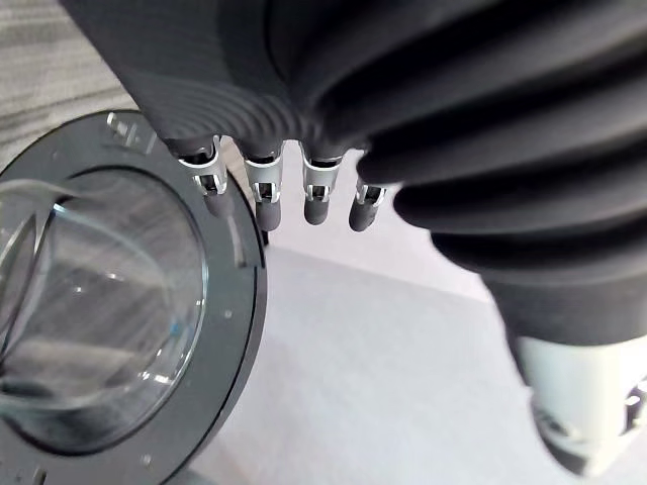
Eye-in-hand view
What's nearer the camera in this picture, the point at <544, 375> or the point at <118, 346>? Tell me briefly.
Closer: the point at <544, 375>
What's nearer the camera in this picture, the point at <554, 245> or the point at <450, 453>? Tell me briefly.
Closer: the point at <554, 245>
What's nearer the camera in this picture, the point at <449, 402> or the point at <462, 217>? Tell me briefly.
Closer: the point at <462, 217>
